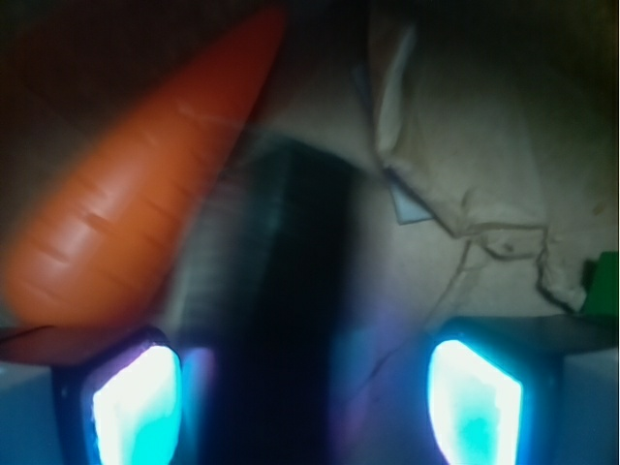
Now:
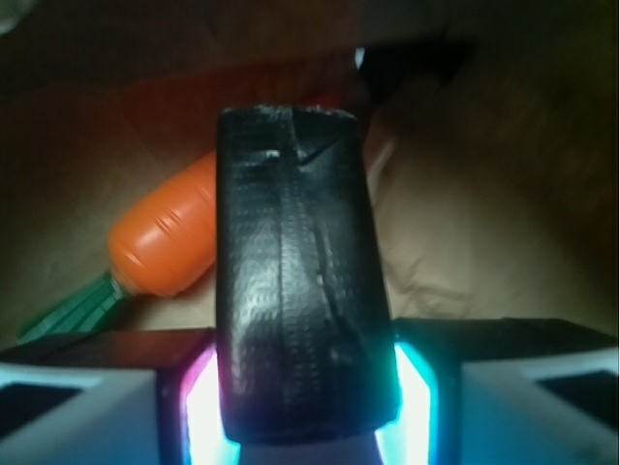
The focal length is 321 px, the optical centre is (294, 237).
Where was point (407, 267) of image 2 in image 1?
[456, 206]
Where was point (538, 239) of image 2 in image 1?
[607, 134]
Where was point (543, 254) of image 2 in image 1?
[617, 151]
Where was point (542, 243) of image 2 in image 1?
[612, 138]
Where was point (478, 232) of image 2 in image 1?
[537, 138]
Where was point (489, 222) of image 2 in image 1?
[548, 121]
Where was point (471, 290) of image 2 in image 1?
[544, 215]
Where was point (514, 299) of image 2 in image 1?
[597, 216]
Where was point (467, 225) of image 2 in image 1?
[522, 131]
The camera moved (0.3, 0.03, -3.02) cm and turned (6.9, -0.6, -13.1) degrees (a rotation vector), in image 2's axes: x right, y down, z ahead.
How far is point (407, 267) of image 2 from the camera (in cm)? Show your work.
In image 1: (456, 206)
Lens distortion: small
Without the rotation = (456, 206) rotated by (-6.9, 0.6, 13.1) degrees = (459, 283)
Parallax in x = 459 - 407 = 52 px
Pixels from centre = 459 - 294 = 165 px
Depth = (focal length × move right - pixels from centre × move ahead) / parallax = (321 × 0.3 - 165 × (-3.02)) / 52 = (96.3 - (-498.3)) / 52 = 594.6 / 52 = 11.4 cm
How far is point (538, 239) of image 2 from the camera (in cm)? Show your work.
In image 1: (607, 134)
Lens distortion: too large to triangulate
Depth ≈ 10.8 cm
